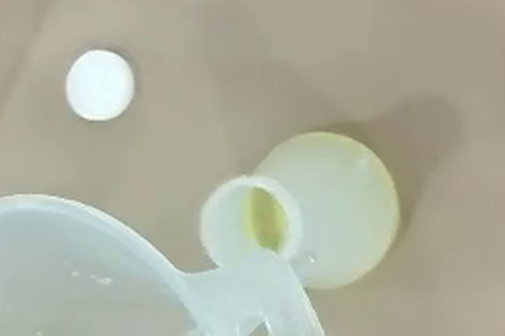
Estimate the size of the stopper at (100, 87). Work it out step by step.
Actual size ≈ 5.6 cm
Opposite edges: (100, 49), (100, 121)
Size in the image = 121 - 49 = 72 px
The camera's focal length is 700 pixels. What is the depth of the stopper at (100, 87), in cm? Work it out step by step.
Depth = focal length · actual size / size in the image = 700 · 5.6 / 72 = 54.4 cm
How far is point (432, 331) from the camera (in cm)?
45.8
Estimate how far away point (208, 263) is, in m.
0.511
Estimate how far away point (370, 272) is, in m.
0.470
